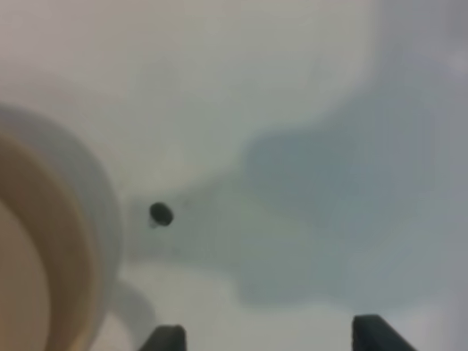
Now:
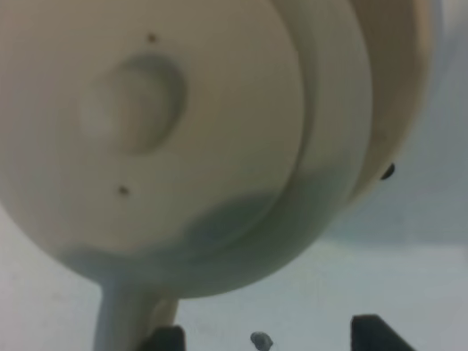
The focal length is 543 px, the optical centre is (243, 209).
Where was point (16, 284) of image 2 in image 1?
out of view
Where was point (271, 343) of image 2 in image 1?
out of view
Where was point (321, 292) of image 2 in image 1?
out of view
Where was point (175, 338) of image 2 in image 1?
on the gripper
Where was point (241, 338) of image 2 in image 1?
out of view
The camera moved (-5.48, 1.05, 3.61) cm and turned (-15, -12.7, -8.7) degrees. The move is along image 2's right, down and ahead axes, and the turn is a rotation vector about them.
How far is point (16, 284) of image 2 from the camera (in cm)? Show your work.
Same point in image 1: out of view, so can't triangulate
Estimated depth ≈ 18.9 cm
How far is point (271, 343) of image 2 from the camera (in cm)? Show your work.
Same point in image 1: out of view, so can't triangulate
Estimated depth ≈ 18.1 cm
